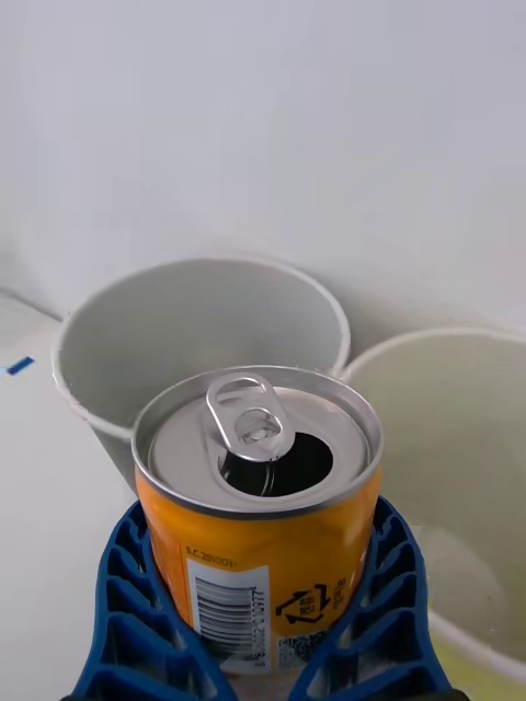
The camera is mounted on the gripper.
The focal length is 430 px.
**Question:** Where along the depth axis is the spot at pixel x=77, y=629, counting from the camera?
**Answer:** 35.9 centimeters

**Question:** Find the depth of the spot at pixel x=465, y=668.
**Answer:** 17.3 centimeters

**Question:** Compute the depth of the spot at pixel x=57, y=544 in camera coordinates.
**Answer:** 41.4 centimeters

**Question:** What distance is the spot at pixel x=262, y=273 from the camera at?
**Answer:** 37.9 centimeters

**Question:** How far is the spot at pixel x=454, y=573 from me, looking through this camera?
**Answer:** 36.9 centimeters

